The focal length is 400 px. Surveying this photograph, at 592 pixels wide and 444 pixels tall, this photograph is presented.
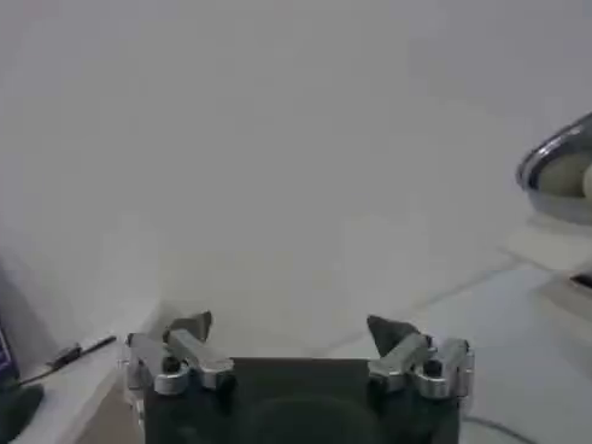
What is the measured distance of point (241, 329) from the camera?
691 mm

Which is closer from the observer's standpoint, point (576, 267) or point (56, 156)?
point (576, 267)

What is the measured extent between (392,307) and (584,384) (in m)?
0.291

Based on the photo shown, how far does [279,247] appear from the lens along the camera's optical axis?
654 millimetres

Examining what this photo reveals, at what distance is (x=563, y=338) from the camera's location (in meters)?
0.479

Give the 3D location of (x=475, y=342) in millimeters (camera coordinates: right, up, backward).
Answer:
(237, -159, -540)

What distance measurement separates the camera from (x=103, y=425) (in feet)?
1.451

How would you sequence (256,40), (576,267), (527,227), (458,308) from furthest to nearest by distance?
(458,308) > (256,40) > (527,227) > (576,267)

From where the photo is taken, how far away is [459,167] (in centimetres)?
62.3

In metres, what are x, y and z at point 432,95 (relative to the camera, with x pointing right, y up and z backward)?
(0.200, 0.186, -0.598)

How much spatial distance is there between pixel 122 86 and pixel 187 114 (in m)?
0.108

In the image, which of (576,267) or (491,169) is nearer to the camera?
(576,267)

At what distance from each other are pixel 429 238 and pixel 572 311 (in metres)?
0.338

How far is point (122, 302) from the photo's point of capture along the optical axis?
0.679 metres

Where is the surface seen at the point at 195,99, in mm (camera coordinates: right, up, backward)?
(-153, 187, -598)

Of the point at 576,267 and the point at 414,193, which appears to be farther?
the point at 414,193

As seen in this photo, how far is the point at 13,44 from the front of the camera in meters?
0.578

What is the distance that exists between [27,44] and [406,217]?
64.5cm

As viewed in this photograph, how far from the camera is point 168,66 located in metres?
0.586

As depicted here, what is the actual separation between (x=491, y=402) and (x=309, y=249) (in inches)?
12.69

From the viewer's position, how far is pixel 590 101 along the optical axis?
0.602 metres

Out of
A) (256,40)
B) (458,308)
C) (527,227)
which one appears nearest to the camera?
(527,227)

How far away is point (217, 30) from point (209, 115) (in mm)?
121
